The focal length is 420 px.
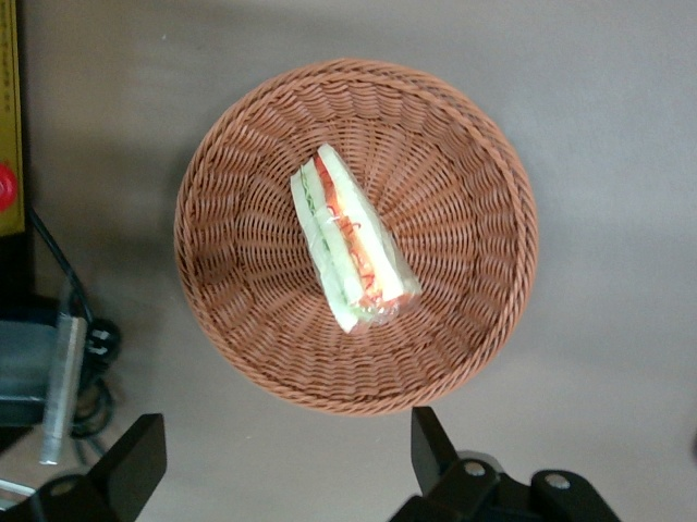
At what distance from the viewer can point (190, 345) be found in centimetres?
43.4

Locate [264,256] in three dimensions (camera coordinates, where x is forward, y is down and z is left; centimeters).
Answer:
(38.5, -1.0, 8.0)

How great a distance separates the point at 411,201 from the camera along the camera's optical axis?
360 mm

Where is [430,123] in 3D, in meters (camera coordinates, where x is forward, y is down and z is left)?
(0.330, -0.112, -0.062)

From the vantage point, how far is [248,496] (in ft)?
1.582

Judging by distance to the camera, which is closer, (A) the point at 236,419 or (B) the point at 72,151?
(B) the point at 72,151

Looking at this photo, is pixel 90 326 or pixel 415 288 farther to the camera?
pixel 90 326

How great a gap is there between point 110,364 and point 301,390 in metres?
0.220

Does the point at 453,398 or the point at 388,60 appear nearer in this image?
the point at 388,60

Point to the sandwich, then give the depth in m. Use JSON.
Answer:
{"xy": [351, 243], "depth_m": 0.289}

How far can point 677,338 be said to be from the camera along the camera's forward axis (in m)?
0.396

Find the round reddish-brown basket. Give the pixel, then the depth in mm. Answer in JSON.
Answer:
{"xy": [468, 163], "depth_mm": 339}

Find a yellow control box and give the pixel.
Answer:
(9,131)

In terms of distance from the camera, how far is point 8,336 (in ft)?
1.209

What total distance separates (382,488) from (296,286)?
10.04 inches

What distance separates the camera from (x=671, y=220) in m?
0.367

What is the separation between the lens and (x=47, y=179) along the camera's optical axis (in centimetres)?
39.8

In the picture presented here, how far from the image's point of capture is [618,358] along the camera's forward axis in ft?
1.329

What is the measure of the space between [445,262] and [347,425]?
0.677 ft

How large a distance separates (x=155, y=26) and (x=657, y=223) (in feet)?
1.528
